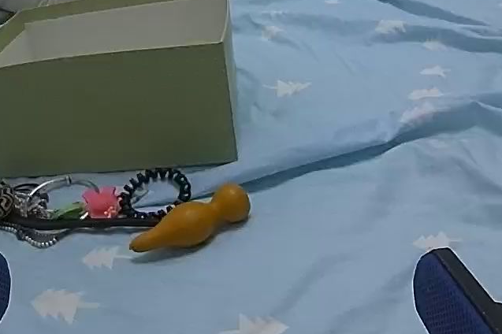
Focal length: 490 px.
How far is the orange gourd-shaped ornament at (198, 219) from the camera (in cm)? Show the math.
True size ~ 8.4 cm
Edges: (134, 251), (247, 195)
Apparent size = sqrt((247 - 134)**2 + (251 - 195)**2) = 126 px
Depth = focal length * true size / apparent size = 490 * 8.4 / 126 = 32.7 cm
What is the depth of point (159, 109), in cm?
37.6
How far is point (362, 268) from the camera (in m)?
0.27
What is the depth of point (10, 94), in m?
0.38
